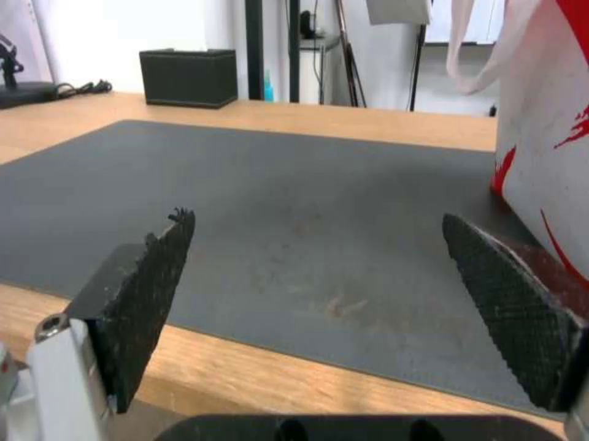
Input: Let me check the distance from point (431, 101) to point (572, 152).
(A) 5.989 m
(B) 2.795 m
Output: (B)
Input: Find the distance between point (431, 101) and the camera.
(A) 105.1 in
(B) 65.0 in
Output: (A)
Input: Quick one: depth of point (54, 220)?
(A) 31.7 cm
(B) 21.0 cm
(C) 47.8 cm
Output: (A)
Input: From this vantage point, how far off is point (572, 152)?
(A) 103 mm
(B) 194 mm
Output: (B)
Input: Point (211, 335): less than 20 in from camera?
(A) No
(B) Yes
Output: (B)
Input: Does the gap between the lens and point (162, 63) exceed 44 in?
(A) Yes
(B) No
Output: (B)
